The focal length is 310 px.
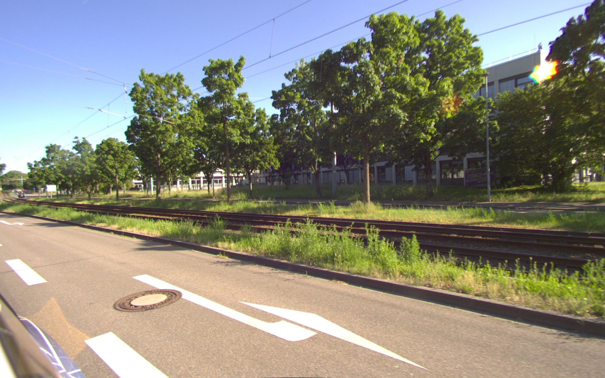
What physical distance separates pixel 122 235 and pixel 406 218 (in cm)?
1079

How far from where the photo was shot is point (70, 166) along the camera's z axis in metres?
55.2

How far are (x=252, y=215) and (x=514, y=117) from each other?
2201 cm

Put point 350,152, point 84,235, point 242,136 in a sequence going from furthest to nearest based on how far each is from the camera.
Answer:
point 242,136 → point 350,152 → point 84,235

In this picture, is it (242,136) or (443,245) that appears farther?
(242,136)

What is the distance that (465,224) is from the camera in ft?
37.1

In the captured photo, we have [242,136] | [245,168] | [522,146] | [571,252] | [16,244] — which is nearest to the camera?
[571,252]

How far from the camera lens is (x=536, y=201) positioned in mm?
20438

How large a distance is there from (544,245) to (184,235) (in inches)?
371

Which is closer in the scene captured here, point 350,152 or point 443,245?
point 443,245

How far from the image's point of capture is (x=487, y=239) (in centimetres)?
930

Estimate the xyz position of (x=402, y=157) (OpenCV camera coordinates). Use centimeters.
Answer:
(967, -278, 2905)

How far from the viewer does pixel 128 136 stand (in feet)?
102

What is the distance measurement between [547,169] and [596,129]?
907 centimetres

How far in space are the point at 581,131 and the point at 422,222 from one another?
1405 centimetres

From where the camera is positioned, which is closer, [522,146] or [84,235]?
[84,235]

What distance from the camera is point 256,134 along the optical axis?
2358cm

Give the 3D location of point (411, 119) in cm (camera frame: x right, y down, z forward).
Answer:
(511, -300, 1411)

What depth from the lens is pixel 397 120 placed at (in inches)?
514

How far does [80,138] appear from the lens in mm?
46686

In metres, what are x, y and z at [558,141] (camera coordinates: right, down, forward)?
(16.21, -2.83, 19.56)

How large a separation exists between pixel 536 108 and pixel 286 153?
22.8m

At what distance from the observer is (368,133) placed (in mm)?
14648
